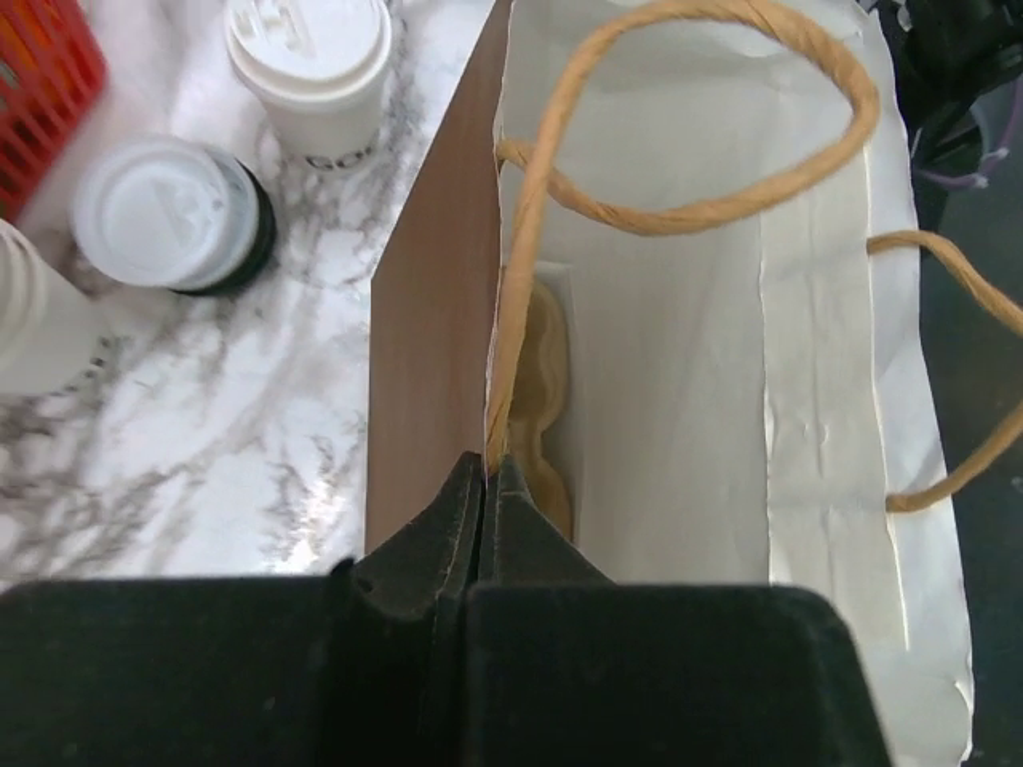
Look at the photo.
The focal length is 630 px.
### Range to the lid near [151, 211]?
37.7 centimeters

### How broad is the lid near [151, 211]?
8.9 centimeters

